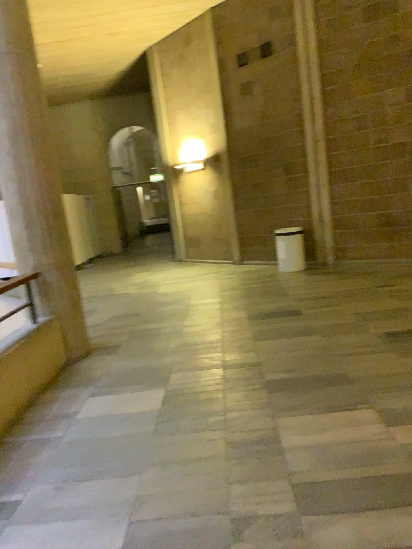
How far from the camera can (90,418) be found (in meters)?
3.18

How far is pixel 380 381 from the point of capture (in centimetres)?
314

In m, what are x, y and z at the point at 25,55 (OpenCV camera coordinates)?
(-1.62, -1.93, 4.14)

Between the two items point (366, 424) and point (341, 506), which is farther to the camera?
point (366, 424)

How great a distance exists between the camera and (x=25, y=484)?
248 cm

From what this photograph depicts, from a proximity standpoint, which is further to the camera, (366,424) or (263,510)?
(366,424)

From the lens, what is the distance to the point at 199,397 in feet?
10.8

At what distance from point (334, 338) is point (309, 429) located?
5.16ft

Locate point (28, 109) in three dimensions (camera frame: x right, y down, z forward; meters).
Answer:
(-1.58, -1.42, 4.09)

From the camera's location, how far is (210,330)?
4.83 meters

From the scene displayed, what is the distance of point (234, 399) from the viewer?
318cm

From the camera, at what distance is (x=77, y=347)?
4.50m

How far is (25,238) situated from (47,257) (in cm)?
26

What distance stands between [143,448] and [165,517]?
2.13ft

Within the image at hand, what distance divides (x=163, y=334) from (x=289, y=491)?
2905 millimetres

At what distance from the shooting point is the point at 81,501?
226 centimetres

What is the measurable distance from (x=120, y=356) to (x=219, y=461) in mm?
2155

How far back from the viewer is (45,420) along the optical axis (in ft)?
10.7

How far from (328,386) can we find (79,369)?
227 cm

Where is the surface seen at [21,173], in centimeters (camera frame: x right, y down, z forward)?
(-164, -84, 408)
